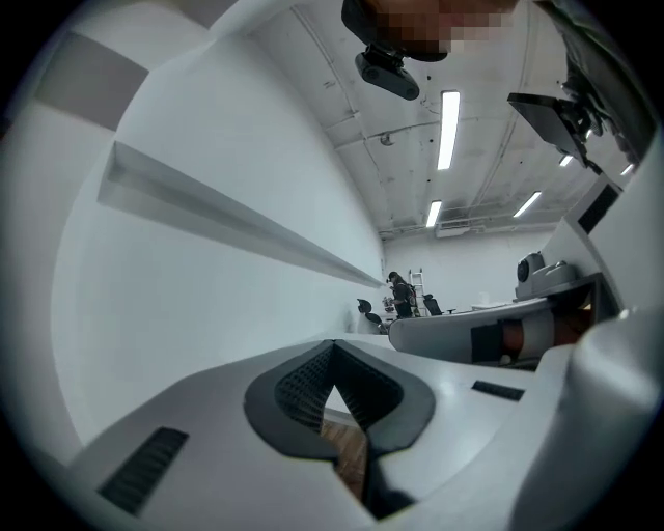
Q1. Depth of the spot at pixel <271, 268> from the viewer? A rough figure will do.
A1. ~97 cm

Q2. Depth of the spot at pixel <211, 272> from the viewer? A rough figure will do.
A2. ~62 cm

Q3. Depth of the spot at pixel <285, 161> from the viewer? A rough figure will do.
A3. ~95 cm

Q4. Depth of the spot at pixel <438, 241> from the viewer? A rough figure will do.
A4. ~443 cm

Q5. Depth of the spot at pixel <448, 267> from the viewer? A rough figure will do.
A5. ~414 cm

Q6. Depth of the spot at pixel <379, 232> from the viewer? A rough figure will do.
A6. ~466 cm

